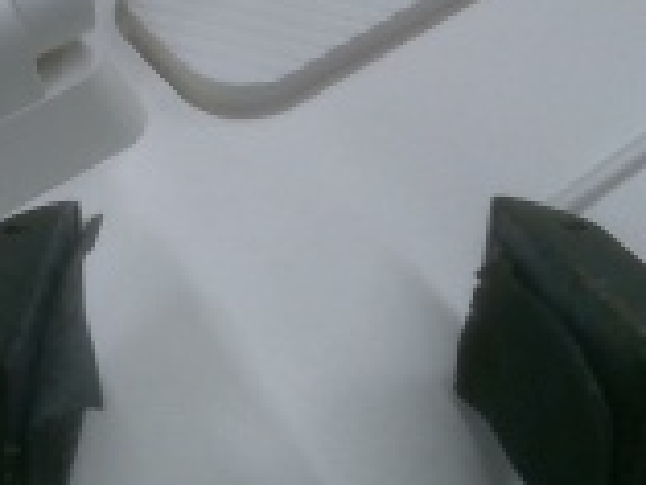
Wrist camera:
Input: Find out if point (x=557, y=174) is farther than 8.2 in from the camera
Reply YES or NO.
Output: NO
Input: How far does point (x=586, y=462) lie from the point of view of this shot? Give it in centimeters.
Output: 7.7 cm
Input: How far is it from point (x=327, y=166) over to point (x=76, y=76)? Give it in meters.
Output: 0.037 m
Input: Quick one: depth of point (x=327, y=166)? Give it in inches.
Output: 5.0 in
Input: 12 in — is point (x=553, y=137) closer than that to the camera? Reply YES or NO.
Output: YES
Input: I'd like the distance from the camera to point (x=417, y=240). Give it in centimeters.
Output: 12.1 cm
